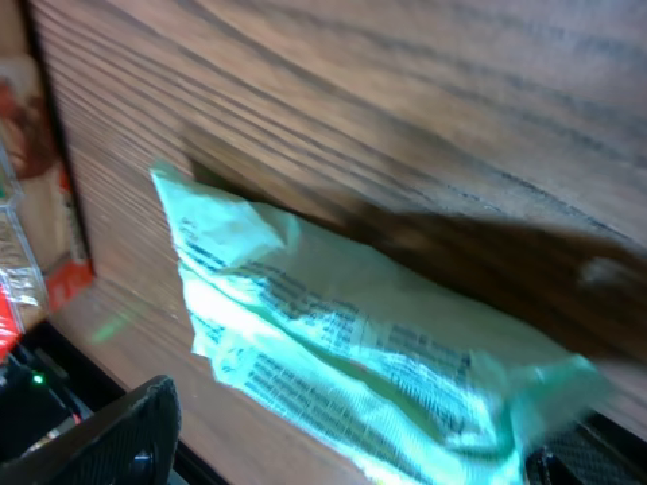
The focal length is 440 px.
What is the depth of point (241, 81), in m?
0.11
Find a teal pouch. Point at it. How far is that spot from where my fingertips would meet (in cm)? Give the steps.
Where the fingertips would meet: pixel (345, 401), depth ≈ 9.5 cm
Teal pouch: pixel (411, 376), depth ≈ 9.0 cm
Ahead = object depth − fingertip depth = 9.0 − 9.5 = -0.5 cm
Right of the fingertips ≈ 1.4 cm
Down from the fingertips ≈ -0.7 cm
Total distance = √(ahead² + right² + down²) = √((-0.5)² + 1.4² + (-0.7)²) = 1.6 cm
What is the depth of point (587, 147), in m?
0.07
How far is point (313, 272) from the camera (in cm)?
10.7
